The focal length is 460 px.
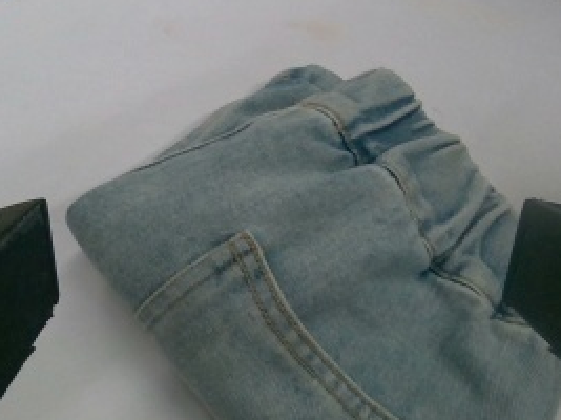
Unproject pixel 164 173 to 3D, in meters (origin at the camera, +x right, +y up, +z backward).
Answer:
(-0.045, 0.014, -0.172)

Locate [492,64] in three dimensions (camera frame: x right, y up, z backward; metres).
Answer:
(0.153, 0.107, -0.349)

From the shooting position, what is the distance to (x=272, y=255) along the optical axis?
0.158 metres

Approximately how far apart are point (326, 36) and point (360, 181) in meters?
0.178

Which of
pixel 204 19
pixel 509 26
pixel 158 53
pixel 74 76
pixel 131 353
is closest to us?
pixel 131 353

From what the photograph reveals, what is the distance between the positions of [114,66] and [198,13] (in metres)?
0.076

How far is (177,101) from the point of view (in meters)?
0.255

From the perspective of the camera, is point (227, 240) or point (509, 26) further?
point (509, 26)

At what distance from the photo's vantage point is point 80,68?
249 millimetres

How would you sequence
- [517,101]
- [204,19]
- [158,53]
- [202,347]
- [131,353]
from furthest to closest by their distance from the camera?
[517,101]
[204,19]
[158,53]
[131,353]
[202,347]

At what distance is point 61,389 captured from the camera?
0.165m

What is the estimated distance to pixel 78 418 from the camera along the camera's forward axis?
0.532ft

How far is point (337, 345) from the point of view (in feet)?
0.526

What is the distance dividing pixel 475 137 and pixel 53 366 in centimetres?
27.2

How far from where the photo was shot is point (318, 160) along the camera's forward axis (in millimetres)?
182

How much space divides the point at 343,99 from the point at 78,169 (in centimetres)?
13.0

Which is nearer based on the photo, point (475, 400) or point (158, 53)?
point (475, 400)

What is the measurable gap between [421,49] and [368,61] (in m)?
0.049

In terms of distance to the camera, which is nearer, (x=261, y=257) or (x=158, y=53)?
(x=261, y=257)

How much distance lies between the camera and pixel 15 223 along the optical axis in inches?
2.91

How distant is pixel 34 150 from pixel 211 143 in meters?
0.099

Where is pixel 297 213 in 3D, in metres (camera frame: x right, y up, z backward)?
(0.006, -0.001, -0.167)

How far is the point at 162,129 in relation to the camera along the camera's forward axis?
24.2cm
